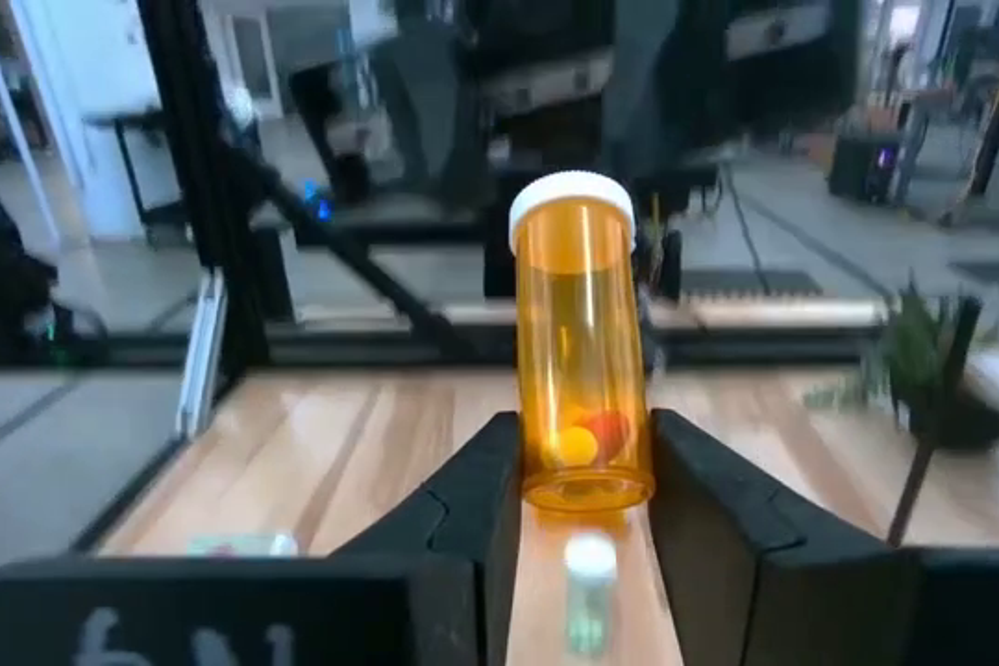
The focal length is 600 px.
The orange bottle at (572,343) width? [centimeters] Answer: Roughly 2.3 centimeters.
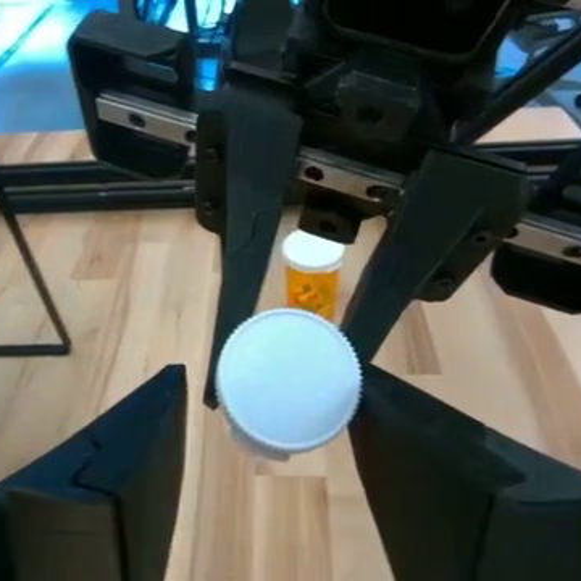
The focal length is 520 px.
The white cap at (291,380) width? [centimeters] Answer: Roughly 2.6 centimeters.
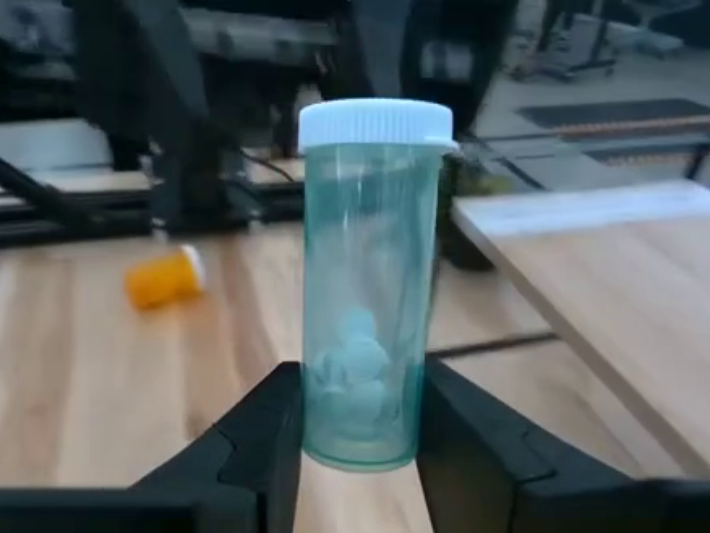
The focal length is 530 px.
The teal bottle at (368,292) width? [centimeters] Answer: Roughly 2.4 centimeters.
